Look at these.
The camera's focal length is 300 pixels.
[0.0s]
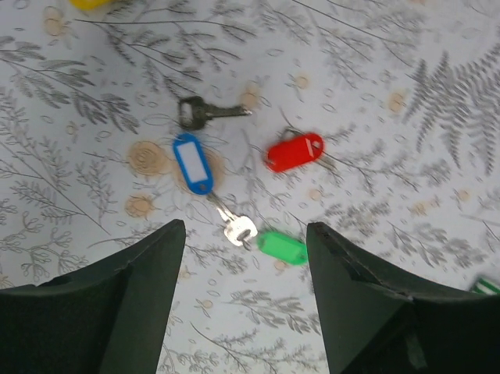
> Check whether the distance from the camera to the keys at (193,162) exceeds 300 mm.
no
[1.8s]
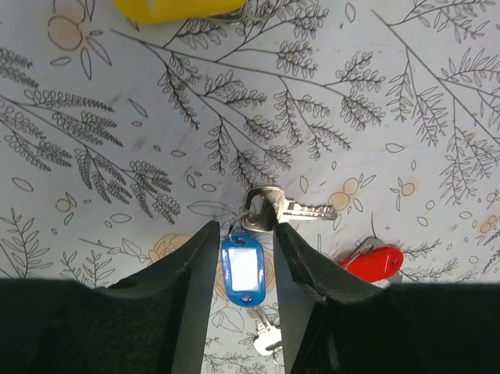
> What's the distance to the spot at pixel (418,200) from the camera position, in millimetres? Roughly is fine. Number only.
174
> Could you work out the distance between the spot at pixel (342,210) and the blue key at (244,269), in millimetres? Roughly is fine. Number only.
61
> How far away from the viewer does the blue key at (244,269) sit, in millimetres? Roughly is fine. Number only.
159
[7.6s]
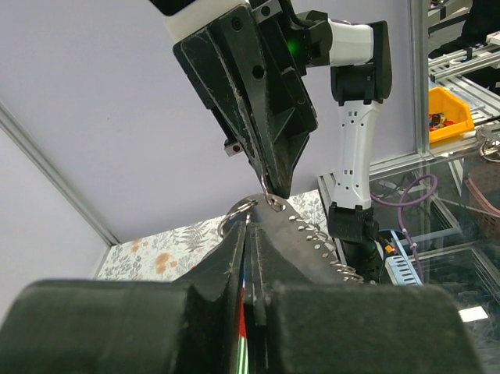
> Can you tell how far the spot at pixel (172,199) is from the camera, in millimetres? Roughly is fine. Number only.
964
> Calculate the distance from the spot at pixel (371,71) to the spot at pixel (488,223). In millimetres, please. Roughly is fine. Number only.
403
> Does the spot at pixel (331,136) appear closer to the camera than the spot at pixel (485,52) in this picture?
yes
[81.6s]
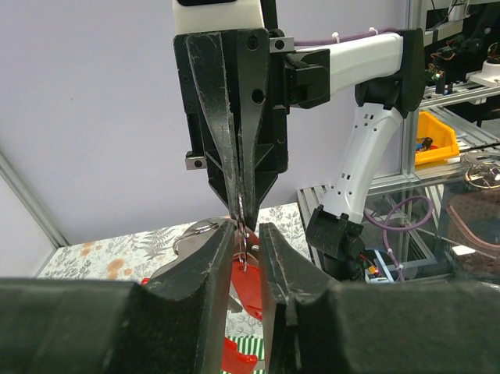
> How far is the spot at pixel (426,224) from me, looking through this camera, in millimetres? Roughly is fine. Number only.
649
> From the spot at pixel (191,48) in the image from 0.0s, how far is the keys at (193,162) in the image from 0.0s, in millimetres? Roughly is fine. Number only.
80
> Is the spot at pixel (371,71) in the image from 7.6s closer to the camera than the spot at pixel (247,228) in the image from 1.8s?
no
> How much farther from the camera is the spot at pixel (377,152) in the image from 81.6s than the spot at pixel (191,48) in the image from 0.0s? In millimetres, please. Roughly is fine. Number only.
273
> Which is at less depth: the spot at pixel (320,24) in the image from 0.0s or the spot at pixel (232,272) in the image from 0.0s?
spot at pixel (320,24) in the image from 0.0s
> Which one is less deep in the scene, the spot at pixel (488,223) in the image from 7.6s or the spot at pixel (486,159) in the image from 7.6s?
spot at pixel (488,223) in the image from 7.6s
